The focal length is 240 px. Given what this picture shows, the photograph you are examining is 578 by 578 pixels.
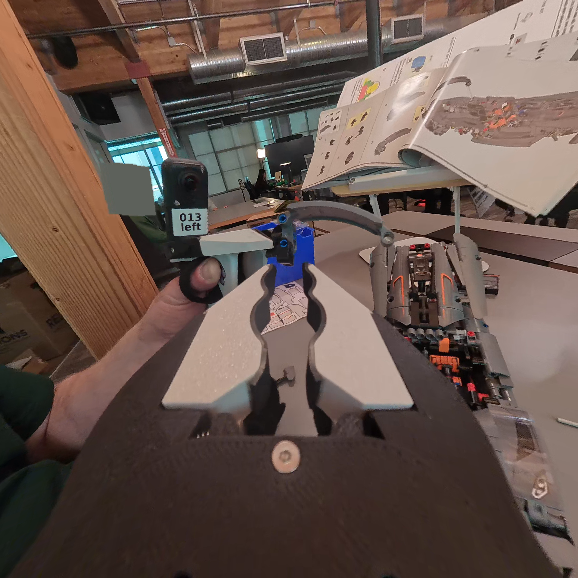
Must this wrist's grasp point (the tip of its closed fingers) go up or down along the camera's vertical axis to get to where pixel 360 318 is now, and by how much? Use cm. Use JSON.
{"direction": "down", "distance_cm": 2.6}

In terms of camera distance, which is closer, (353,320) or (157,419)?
(157,419)

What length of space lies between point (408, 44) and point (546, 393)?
6642mm

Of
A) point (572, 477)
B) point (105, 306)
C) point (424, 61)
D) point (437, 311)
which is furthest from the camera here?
point (105, 306)

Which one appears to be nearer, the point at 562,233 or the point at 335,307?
the point at 335,307

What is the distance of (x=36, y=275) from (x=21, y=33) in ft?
1.632

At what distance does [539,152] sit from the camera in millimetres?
301

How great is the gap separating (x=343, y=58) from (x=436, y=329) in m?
5.860

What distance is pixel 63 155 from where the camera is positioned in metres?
0.504

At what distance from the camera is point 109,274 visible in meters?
0.589

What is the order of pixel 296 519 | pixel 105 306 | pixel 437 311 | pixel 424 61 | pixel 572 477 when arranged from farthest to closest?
pixel 105 306 → pixel 424 61 → pixel 437 311 → pixel 572 477 → pixel 296 519

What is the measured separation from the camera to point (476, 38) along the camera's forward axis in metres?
0.406

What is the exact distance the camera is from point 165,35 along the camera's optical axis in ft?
12.498

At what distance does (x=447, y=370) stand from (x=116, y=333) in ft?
2.423

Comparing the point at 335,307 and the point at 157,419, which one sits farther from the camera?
the point at 335,307

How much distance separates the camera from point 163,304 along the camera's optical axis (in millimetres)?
237

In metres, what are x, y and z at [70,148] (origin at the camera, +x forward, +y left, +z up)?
(0.541, 0.487, 0.314)

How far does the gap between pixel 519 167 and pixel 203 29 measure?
538.6 centimetres

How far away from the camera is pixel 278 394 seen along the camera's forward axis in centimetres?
28.1

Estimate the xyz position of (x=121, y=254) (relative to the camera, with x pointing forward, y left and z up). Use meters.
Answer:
(0.607, 0.419, 0.086)

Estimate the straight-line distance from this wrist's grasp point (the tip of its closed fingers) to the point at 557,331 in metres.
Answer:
0.333

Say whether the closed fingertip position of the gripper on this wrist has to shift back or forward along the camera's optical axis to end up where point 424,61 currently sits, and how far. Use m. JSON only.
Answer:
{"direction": "forward", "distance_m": 0.308}

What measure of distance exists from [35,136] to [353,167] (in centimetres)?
61.0

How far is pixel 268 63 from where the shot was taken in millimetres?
3874

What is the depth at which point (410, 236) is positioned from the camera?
633 millimetres

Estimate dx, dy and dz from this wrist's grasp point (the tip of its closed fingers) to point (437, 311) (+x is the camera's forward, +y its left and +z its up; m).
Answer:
(0.095, -0.151, -0.037)

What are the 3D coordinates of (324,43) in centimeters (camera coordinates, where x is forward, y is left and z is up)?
(399.6, -59.3, 404.1)
